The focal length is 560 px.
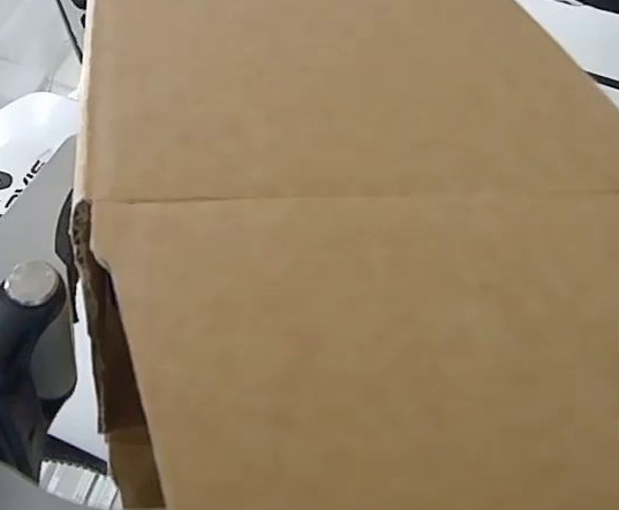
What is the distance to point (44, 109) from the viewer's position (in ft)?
1.368

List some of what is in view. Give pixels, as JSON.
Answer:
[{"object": "carton", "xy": [356, 203]}]

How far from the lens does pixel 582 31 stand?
275.6cm

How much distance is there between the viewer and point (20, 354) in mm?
77

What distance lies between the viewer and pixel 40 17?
448.5 cm

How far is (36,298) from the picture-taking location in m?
0.080
